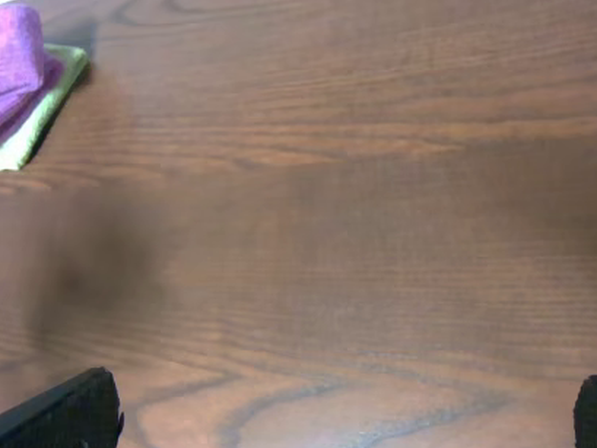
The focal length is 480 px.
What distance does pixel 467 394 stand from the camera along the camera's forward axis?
285mm

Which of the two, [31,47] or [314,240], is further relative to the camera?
[31,47]

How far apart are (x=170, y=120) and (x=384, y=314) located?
0.314m

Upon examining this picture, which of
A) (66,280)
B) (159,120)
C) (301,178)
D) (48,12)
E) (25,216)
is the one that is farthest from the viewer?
(48,12)

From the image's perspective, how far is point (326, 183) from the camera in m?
0.393

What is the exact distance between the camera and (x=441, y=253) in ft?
1.075

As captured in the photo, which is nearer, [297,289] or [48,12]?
[297,289]

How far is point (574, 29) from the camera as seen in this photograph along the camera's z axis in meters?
0.348

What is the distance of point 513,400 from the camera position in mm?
273

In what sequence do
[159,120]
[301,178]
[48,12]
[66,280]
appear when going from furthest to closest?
[48,12], [159,120], [66,280], [301,178]

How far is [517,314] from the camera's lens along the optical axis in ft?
0.952

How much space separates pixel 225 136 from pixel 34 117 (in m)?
0.265

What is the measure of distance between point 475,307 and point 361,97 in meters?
0.208

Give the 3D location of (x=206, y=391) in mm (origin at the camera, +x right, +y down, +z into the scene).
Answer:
(-69, 129, 367)

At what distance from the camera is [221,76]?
0.502 meters

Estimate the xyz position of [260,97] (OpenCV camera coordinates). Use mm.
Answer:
(-35, -122, 465)

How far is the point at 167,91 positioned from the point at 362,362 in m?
0.366

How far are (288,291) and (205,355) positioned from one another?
0.277 feet

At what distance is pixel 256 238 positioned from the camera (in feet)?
1.324

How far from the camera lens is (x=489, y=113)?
13.90 inches

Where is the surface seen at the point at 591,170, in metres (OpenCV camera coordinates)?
(0.199, -0.037, 0.303)

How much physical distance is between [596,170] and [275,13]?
1.155 feet

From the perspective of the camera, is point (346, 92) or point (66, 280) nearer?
point (346, 92)
